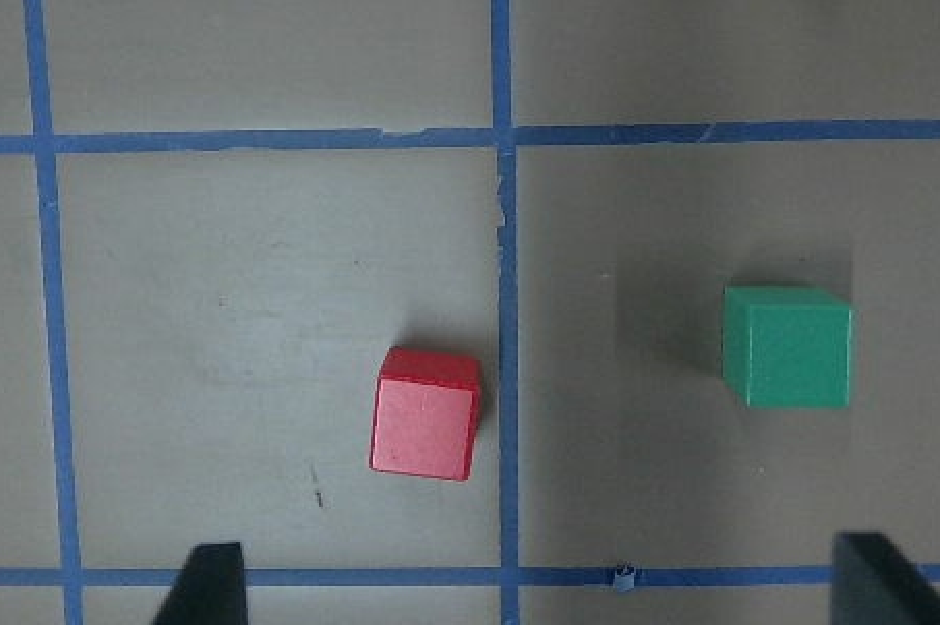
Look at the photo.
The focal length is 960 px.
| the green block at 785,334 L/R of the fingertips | right |
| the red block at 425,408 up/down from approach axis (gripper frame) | down: 69 millimeters |
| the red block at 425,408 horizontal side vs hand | left |
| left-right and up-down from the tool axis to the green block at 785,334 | right: 139 millimeters, then down: 31 millimeters |
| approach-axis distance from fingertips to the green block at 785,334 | 288 millimeters |
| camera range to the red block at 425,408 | 460 millimeters |
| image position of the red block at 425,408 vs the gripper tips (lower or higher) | higher |
